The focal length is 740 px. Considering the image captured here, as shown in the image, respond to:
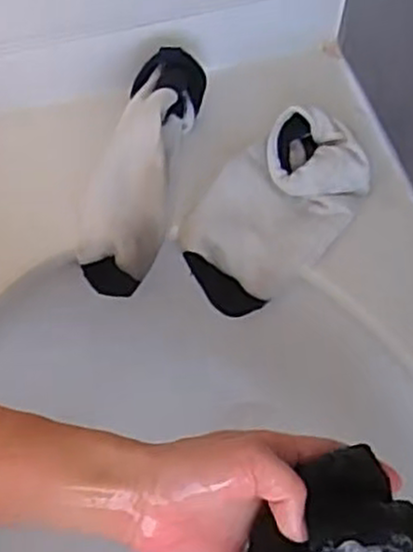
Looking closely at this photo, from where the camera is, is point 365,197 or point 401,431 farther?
point 401,431

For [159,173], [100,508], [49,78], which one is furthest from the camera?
[49,78]

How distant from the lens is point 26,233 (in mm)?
526

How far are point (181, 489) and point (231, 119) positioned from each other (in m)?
0.374

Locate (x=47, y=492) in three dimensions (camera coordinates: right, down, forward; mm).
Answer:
(-75, 102, 342)

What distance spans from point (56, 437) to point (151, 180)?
0.722 feet

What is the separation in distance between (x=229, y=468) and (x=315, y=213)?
22.8cm

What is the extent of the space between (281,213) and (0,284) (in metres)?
0.201

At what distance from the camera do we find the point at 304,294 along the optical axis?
0.578 m

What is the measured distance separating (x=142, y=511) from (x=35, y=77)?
35.1 centimetres

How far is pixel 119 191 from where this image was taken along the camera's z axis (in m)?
0.520

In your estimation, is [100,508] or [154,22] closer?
[100,508]

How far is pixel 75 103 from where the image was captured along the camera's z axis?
573mm

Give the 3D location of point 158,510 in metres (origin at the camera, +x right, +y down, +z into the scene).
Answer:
(-0.023, 0.113, 0.355)

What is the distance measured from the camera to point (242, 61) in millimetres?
606

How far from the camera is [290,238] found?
51.4 cm

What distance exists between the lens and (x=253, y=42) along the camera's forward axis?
59.3cm

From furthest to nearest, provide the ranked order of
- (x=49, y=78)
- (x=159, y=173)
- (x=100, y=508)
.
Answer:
(x=49, y=78), (x=159, y=173), (x=100, y=508)

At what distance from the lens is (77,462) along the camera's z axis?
1.142 feet

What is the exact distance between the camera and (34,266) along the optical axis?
1.684 ft

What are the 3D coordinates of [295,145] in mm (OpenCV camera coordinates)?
(63, -93, 543)

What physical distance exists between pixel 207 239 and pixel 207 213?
18mm

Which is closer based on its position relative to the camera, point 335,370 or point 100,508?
point 100,508
